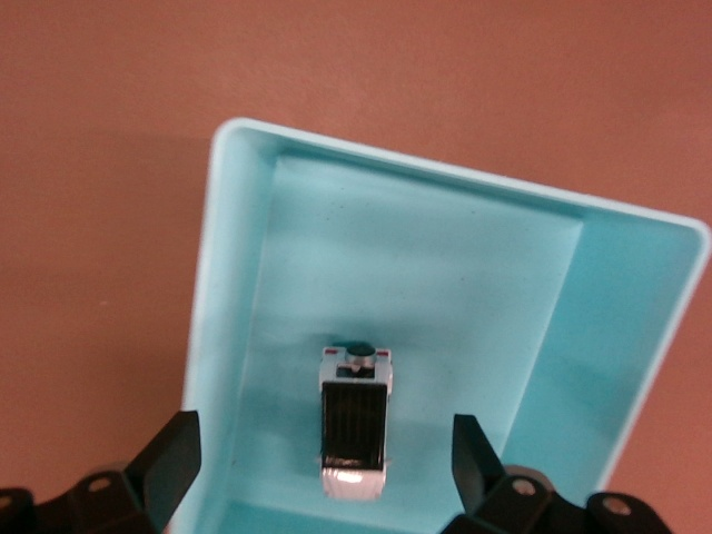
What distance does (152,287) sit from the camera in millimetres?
318

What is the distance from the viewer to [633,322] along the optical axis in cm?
23.9

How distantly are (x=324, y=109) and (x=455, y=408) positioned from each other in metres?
0.244

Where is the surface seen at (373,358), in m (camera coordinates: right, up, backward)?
(0.010, -0.061, -0.294)

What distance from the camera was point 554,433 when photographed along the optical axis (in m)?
0.289

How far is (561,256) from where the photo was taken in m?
0.306

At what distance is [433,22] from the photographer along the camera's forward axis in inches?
10.64

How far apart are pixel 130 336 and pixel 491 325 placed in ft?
0.898

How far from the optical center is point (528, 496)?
10.1cm

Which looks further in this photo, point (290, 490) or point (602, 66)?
point (290, 490)

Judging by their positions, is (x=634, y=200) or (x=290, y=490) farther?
(x=290, y=490)

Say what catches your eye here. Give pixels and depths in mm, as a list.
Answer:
- jeep toy (356, 421): 275 mm

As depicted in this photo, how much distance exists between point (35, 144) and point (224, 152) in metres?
0.188

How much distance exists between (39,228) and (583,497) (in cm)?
40.1

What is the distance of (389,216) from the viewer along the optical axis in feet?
0.985

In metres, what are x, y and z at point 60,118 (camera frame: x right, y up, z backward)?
(-0.201, 0.101, -0.287)

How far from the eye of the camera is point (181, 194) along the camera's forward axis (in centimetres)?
30.0

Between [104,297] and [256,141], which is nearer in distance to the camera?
[256,141]
